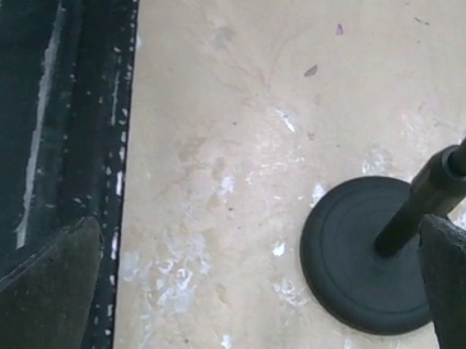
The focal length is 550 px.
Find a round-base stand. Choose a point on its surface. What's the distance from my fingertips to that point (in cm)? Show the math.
Where the fingertips would meet: at (255, 261), depth ≈ 14.8 cm
Round-base stand: at (366, 285), depth ≈ 36.2 cm
Ahead = object depth − fingertip depth = 36.2 − 14.8 = 21.4 cm
Right of the fingertips ≈ 7.0 cm
Down from the fingertips ≈ 5.4 cm
Distance = √(ahead² + right² + down²) = √(21.4² + 7.0² + 5.4²) = 23.2 cm
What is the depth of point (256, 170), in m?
0.406
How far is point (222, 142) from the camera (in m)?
0.413
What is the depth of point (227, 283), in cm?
36.9
